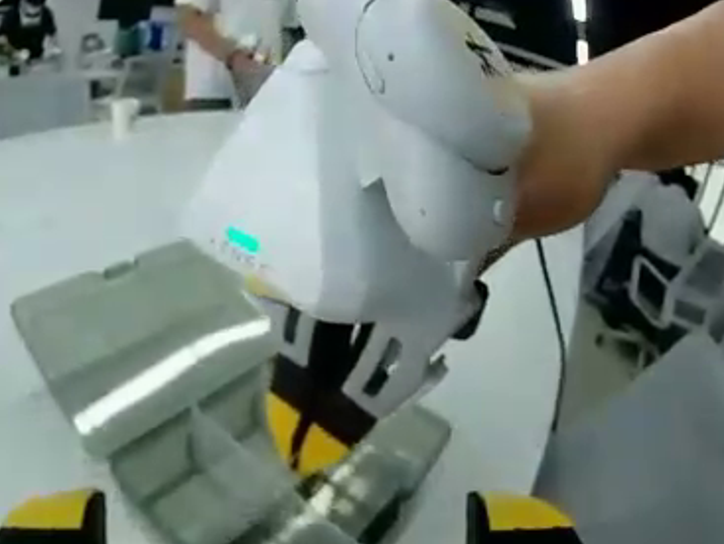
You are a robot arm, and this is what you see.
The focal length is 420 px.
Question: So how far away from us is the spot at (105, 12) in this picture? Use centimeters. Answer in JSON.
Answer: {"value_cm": 247.3}

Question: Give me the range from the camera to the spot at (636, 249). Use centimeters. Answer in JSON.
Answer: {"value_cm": 216.9}

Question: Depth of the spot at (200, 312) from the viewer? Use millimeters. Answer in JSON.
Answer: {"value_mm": 270}

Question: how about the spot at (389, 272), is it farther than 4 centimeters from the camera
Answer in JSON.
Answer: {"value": true}

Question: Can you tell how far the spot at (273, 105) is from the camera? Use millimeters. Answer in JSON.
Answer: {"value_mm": 81}

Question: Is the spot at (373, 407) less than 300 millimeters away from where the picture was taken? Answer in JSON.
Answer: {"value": true}

